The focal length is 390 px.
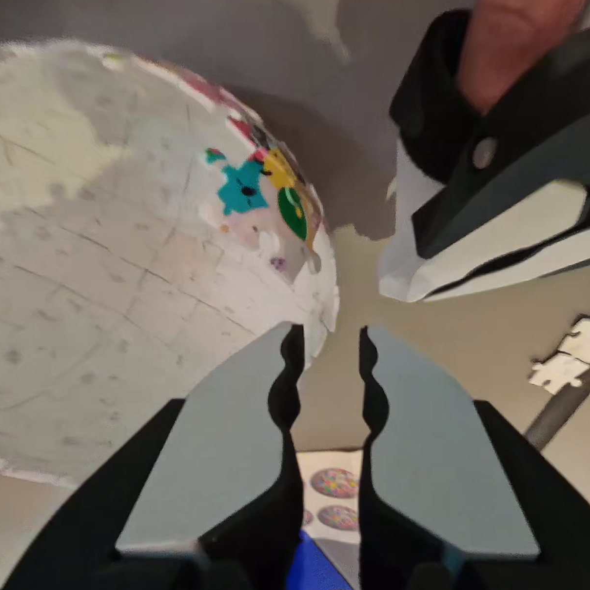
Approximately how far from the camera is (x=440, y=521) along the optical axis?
0.06 m

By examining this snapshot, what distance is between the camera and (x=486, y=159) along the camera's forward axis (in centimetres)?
8.5

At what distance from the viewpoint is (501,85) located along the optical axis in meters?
0.09

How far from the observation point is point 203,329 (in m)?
0.20

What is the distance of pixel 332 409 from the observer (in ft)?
0.87

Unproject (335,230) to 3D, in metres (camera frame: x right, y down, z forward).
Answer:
(0.021, -0.029, 0.199)

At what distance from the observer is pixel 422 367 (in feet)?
0.33

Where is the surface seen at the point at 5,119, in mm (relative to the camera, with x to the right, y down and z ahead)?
(-73, -42, 118)

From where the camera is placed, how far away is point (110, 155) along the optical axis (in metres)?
0.16

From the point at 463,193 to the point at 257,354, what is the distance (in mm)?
65

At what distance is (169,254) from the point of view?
194 mm

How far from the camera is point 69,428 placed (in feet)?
0.47

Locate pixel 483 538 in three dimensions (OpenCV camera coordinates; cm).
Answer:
(3.1, 4.0, 5.5)
